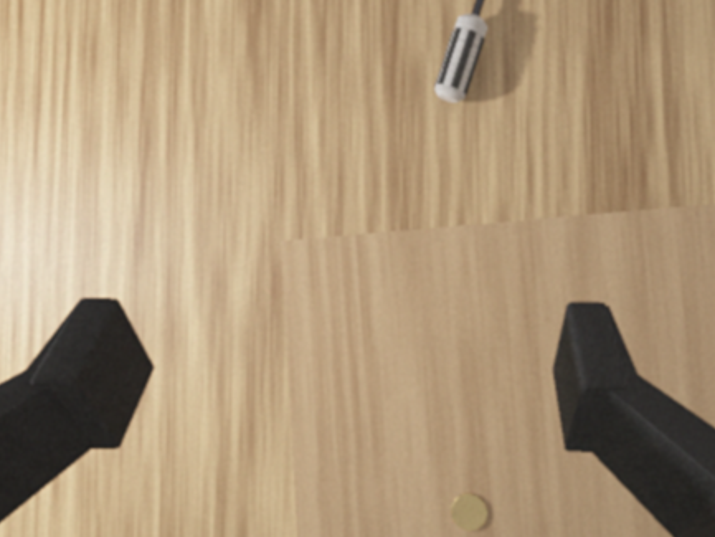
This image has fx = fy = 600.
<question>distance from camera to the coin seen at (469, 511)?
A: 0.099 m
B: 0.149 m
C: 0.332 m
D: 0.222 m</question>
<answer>C</answer>
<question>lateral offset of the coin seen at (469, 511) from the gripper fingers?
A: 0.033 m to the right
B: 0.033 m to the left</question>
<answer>A</answer>
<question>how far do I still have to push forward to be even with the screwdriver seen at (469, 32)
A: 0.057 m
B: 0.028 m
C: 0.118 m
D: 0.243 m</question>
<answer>D</answer>
